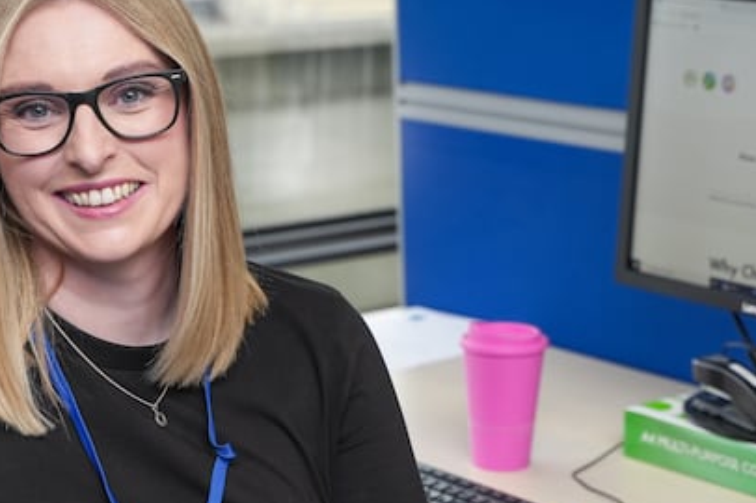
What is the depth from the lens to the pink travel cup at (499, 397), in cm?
181.5
